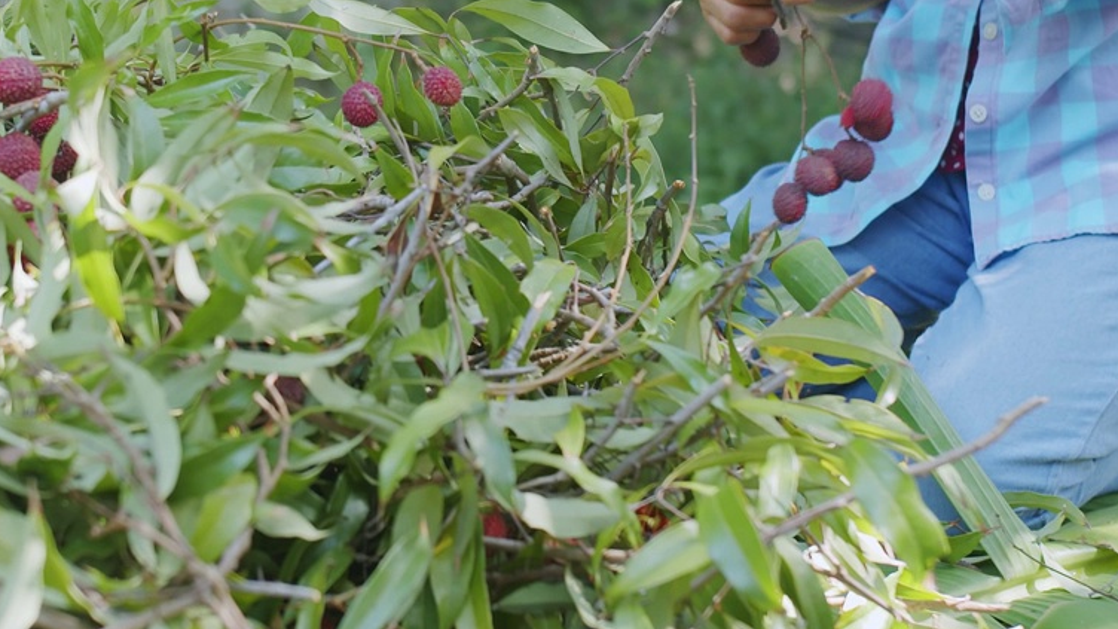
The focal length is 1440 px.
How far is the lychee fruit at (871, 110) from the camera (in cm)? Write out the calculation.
Edges: (868, 78), (868, 141)
Physical span ≈ 5.5 cm
Span in the image = 141 - 78 = 63 px
Distance from the camera = focal length · physical span / span in the image = 1440 · 5.5 / 63 = 125.7 cm
